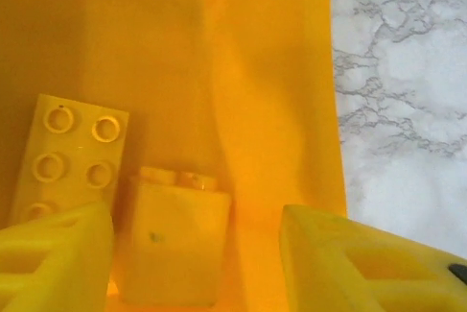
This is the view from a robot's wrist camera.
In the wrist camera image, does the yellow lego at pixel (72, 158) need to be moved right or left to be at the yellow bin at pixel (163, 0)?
Right.
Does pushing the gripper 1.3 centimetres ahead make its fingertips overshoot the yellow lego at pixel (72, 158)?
Nope.
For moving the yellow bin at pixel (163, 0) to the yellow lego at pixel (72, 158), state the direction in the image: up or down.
Down.
